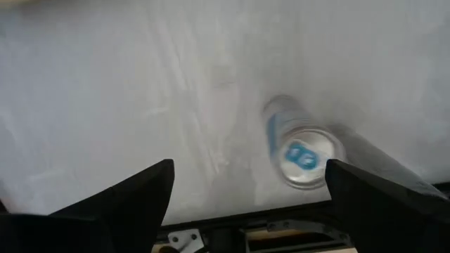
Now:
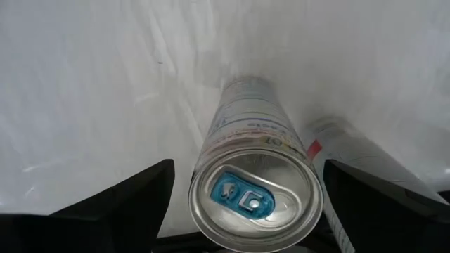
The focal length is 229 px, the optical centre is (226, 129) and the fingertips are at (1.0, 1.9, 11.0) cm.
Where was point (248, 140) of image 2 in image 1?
[304, 126]
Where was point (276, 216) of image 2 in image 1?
[318, 169]
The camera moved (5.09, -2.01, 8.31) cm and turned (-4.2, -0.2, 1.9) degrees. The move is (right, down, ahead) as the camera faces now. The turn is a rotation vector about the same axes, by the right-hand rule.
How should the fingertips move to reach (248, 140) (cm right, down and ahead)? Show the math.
Same point in image 1: (304, 126)
Lens distortion: small
Corrected for the turn = (304, 126) rotated by (4.2, 0.2, -1.9) degrees = (305, 107)
Parallax in x = 305 - 248 = 57 px
Pixels from centre = 305 - 226 = 79 px
Depth = (focal length * move right - pixels from centre * move ahead) / parallax = (229 * 5.09 - 79 * 8.31) / 57 = (1165.61 - 656.49) / 57 = 509.12 / 57 = 8.9 cm
Right of the camera = (x - centre x) * depth / focal length = (248 - 226) * 8.9 / 229 = 0.9 cm
Down from the camera = (y - centre y) * depth / focal length = (140 - 129) * 8.9 / 229 = 0.4 cm
Offset = (right, down, depth) - fingertips = (0.9, 0.4, 8.9) - (1.0, 1.9, 11.0) = (-0.1, -1.5, -2.1) cm
Would the fingertips close on that exact spot? no
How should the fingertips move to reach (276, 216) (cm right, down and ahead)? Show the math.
Same point in image 1: (318, 169)
Lens distortion: small
Corrected for the turn = (318, 169) rotated by (4.2, 0.2, -1.9) degrees = (319, 149)
Parallax in y = 149 - 216 = -67 px
Pixels from centre = 149 - 129 = 20 px
Depth = (focal length * move down - pixels from centre * move ahead) / parallax = (229 * (-2.01) - 20 * 8.31) / (-67) = (-460.29 - 166.2) / (-67) = -626.49 / (-67) = 9.4 cm
Right of the camera = (x - centre x) * depth / focal length = (276 - 226) * 9.4 / 229 = 2.1 cm
Down from the camera = (y - centre y) * depth / focal length = (216 - 129) * 9.4 / 229 = 3.6 cm
Offset = (right, down, depth) - fingertips = (2.1, 3.6, 9.4) - (1.0, 1.9, 11.0) = (1.1, 1.7, -1.6) cm
Would the fingertips close on that exact spot? maybe
